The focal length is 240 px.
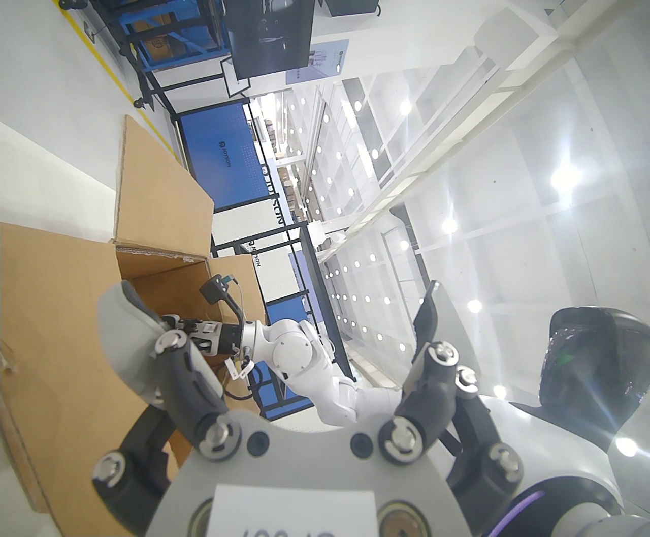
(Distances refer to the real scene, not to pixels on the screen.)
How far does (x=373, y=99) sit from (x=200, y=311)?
5566 mm

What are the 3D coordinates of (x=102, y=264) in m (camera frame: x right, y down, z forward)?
(-0.162, -0.007, 0.183)

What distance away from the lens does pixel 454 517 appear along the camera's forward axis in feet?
0.154

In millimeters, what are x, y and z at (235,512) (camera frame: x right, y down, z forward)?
(-15, 49, 47)

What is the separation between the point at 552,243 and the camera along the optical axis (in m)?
3.531

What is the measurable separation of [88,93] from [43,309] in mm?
2289

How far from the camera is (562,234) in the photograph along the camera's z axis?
11.332 feet

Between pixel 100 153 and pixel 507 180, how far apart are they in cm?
538.0

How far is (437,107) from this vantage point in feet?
14.637

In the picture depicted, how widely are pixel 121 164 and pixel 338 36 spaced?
11.877 ft

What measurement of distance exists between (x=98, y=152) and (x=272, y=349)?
76.28 inches

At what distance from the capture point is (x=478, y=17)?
262.8 centimetres

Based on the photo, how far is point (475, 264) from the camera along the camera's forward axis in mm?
4456

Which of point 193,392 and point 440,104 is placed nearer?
point 193,392

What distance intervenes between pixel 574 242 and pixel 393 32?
3.863m

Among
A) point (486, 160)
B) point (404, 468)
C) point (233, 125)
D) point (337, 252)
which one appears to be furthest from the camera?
point (337, 252)

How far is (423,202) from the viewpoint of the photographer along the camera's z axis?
5.402 m

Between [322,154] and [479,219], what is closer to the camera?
[479,219]

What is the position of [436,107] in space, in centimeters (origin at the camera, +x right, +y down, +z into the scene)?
(239.9, -315.7, 446.1)

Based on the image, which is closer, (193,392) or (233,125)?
(193,392)

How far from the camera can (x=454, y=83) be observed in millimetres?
4102

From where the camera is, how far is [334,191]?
608.3 centimetres

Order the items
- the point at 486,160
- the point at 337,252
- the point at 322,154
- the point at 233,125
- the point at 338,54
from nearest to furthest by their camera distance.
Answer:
the point at 338,54 → the point at 233,125 → the point at 486,160 → the point at 322,154 → the point at 337,252
